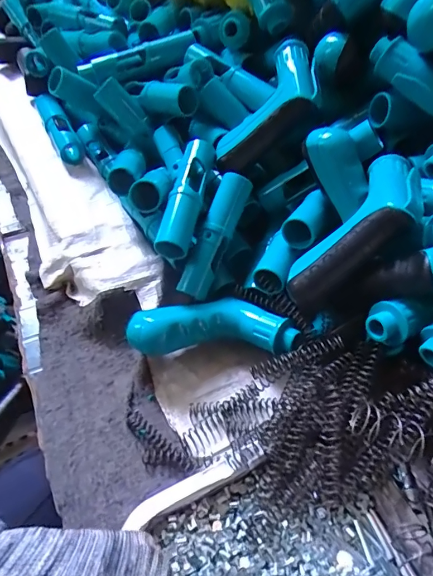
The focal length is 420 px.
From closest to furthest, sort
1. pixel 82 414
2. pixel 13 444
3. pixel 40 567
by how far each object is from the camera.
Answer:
pixel 40 567 < pixel 82 414 < pixel 13 444

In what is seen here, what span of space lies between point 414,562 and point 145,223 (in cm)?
34.5

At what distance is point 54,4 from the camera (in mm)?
619

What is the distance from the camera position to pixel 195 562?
27.8cm

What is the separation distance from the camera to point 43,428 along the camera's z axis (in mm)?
345

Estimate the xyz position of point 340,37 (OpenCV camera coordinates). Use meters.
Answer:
(0.114, -0.232, 0.392)

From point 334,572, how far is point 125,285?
0.900ft

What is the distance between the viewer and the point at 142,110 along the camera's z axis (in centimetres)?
46.3

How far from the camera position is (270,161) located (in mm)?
419

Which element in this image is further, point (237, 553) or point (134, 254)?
point (134, 254)

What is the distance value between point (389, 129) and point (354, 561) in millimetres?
351

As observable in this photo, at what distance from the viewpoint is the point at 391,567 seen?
26.7 centimetres

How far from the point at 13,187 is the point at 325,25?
40.8 centimetres

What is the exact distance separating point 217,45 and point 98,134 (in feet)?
0.577

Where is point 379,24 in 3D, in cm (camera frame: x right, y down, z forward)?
(14.6, -23.7, 38.1)

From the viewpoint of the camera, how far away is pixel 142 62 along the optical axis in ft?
1.578

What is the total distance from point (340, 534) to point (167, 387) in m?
0.170

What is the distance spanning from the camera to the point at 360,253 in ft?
1.043

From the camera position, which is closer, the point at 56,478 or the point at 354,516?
the point at 354,516

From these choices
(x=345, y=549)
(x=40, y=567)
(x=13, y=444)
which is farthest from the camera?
(x=13, y=444)

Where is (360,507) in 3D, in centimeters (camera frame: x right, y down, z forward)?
(9.9, 15.1, 29.1)

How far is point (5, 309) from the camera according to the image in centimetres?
62.1

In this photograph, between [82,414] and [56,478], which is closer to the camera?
[56,478]
